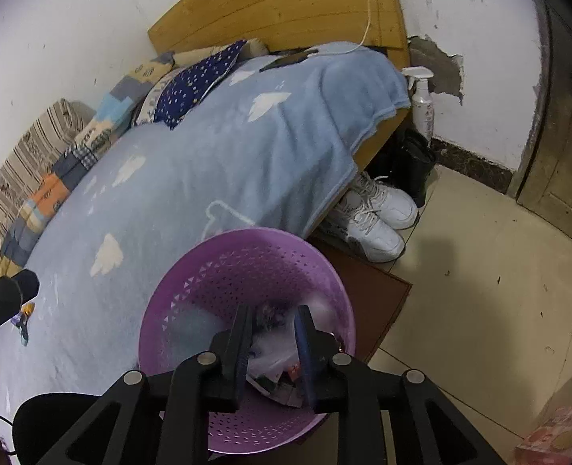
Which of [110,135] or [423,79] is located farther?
[110,135]

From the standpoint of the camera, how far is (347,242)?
22.31 inches

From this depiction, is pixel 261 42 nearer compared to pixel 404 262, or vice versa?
pixel 404 262

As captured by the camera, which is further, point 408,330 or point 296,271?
point 408,330

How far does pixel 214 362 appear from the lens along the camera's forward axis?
0.069 m

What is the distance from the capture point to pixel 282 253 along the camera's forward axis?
253 millimetres

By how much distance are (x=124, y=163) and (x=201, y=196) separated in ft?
1.443

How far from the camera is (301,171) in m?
0.339

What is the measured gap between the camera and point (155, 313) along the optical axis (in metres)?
0.229

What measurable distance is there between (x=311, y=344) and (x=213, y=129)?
0.446 m

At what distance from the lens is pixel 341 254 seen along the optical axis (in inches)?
19.48

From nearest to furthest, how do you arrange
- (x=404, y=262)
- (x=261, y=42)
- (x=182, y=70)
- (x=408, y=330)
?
1. (x=408, y=330)
2. (x=404, y=262)
3. (x=261, y=42)
4. (x=182, y=70)

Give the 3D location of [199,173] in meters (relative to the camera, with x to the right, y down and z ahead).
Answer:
(-0.131, -0.092, 0.353)

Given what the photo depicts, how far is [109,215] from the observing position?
0.405 meters

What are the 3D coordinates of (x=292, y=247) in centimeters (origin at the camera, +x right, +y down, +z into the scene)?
(0.7, 1.4, 23.5)

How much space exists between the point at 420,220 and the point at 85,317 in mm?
751

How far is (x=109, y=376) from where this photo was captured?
0.722 feet

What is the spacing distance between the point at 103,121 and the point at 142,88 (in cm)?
21.5

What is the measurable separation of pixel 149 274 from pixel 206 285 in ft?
0.275

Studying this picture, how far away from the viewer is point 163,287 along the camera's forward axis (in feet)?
0.781

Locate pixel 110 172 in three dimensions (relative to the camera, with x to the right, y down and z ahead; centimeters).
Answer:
(-52.6, -19.1, 58.6)

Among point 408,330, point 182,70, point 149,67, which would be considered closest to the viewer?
point 408,330

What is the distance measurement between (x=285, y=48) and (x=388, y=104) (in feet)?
1.421
